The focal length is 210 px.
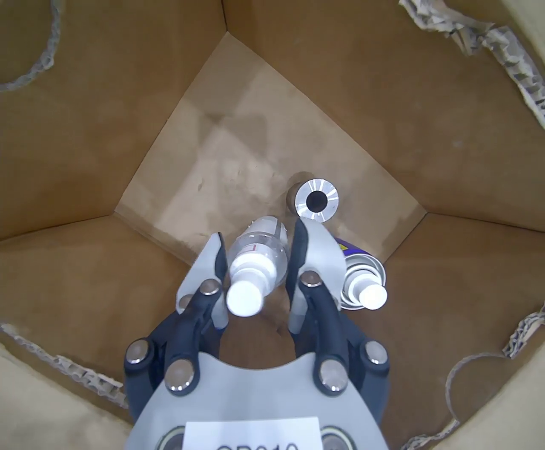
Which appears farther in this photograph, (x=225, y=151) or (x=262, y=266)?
(x=225, y=151)

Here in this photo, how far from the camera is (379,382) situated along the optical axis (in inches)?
2.48

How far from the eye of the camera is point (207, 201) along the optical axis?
0.736ft

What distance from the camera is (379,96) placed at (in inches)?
5.57

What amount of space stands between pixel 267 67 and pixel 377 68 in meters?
0.118

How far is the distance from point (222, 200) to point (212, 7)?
16.5 centimetres

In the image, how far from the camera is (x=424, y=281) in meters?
0.193

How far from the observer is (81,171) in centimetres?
14.5

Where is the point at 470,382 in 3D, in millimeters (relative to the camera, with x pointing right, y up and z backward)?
(138, -104, -121)

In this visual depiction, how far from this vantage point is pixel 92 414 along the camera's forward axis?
0.279 feet

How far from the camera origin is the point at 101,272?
0.501ft

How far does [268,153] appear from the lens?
216mm

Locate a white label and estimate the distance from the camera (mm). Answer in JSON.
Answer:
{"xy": [253, 433], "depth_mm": 47}

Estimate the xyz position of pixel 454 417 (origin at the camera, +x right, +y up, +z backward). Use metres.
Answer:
(0.124, -0.123, -0.116)

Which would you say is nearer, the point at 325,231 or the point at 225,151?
the point at 325,231

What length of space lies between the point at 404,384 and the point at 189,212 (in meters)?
0.249

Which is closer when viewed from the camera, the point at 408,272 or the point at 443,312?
the point at 443,312
